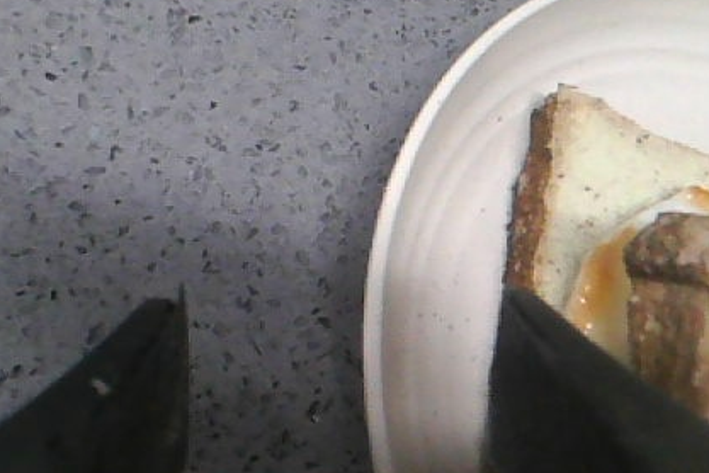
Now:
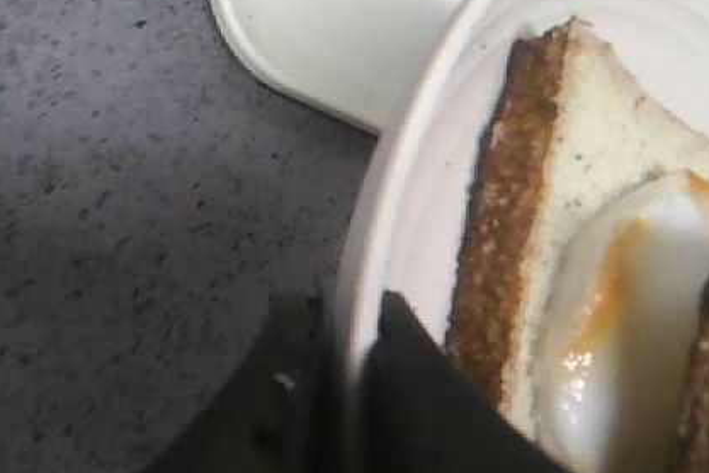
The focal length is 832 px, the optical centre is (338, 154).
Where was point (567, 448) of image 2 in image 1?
out of view
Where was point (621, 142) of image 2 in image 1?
moved
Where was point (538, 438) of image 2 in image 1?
out of view
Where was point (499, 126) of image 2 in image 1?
moved
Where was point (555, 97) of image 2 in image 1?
moved
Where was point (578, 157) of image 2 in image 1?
moved
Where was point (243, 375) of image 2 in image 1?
on the gripper
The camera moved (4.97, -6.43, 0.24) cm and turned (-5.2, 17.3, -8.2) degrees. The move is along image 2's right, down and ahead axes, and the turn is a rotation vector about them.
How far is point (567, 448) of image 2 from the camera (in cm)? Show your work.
Match in image 1: out of view, so can't triangulate
Depth by eye: about 13.9 cm
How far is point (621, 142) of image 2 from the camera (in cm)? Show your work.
Match in image 1: it moved, so can't triangulate
Depth by eye: about 15.8 cm
